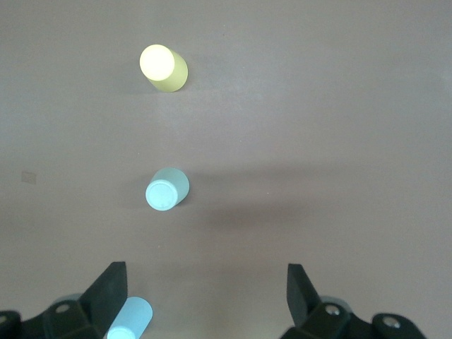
> If the gripper closed right now aiming at the light blue cup located at (168, 187), on which side of the light blue cup located at (168, 187), from the camera's view, would the gripper close, left or right?
(1) left
(2) right
(2) right
> Hand placement for shoving the yellow cup located at (165, 68) away from the gripper: left or right side of it, from the camera's view?
(1) right
(2) left
(1) right
